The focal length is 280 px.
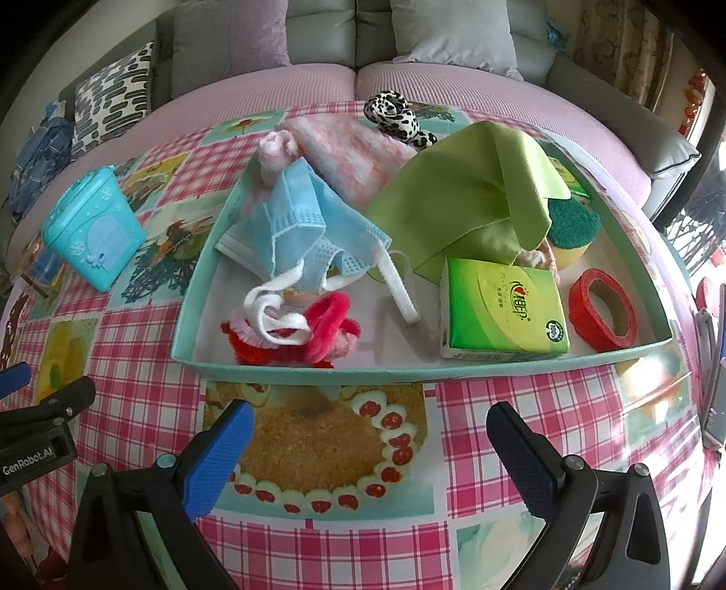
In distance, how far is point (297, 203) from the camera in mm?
110

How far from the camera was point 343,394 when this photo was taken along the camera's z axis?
4.99 inches

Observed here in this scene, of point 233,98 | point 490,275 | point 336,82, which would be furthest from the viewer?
point 336,82

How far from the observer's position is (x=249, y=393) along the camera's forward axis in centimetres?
12.7

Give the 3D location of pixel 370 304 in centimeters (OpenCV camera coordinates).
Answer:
(0.1, -0.8, 14.6)

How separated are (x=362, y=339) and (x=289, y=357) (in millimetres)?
42

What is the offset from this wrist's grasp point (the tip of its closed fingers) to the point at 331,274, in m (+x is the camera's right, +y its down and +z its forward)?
(-0.018, -0.058, 0.000)

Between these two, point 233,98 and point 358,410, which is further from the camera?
point 233,98

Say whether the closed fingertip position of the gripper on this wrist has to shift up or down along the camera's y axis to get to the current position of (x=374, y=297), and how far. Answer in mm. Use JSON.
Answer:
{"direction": "up", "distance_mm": 49}

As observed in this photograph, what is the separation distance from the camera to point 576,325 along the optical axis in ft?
0.435

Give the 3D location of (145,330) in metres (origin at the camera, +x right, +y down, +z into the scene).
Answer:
(-0.149, 0.007, 0.144)

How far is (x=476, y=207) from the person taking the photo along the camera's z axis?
12.9 cm

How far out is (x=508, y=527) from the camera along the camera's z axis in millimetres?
91

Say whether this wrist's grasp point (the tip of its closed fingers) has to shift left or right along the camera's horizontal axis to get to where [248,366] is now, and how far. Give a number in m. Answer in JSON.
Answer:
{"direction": "left", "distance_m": 0.047}

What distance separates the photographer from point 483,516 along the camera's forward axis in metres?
0.095

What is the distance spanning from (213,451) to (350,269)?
94mm

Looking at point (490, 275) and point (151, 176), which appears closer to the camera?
point (490, 275)

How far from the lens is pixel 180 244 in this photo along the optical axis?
0.178m

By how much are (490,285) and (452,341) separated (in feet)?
0.113

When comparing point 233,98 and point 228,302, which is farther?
point 233,98

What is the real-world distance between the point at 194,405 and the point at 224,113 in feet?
1.646

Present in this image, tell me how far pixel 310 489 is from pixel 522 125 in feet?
1.568

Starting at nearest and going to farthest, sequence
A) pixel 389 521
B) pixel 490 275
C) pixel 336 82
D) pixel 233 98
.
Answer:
1. pixel 389 521
2. pixel 490 275
3. pixel 233 98
4. pixel 336 82

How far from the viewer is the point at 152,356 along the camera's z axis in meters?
0.135

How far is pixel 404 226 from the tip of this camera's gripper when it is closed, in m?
0.093

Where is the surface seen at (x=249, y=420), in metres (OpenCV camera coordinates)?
(-0.047, 0.040, 0.098)

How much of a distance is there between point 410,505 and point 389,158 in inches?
7.27
